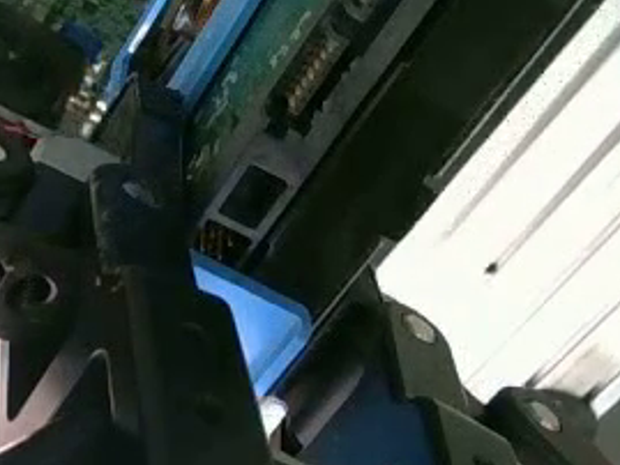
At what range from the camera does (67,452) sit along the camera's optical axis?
80mm

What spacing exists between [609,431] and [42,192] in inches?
73.90

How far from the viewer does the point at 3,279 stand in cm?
10.7

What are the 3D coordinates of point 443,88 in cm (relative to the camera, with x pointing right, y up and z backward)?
(1.8, 2.0, -12.8)

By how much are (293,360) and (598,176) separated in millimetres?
442

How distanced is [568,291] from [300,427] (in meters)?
0.481

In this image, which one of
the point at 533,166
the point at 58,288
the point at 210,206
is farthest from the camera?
the point at 533,166

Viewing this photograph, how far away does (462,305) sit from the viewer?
586 millimetres

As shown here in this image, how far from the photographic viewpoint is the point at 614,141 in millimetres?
534

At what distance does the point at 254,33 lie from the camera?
149mm

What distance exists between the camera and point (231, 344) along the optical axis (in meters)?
0.096

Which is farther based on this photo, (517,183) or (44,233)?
(517,183)

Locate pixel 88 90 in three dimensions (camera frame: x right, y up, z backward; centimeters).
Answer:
(-10.9, 7.0, -44.1)

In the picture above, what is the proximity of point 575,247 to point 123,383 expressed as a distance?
0.514 metres

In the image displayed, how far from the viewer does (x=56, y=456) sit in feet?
0.258

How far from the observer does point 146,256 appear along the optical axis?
10.7 centimetres

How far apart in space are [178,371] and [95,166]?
0.157 ft

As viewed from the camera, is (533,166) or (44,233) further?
(533,166)

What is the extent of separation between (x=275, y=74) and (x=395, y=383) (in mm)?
46

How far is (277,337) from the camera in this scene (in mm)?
135

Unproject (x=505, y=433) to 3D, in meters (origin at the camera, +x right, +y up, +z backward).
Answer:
(0.025, -0.027, -0.126)

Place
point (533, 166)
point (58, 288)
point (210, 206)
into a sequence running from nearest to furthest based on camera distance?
point (58, 288)
point (210, 206)
point (533, 166)

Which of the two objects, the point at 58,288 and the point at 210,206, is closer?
the point at 58,288
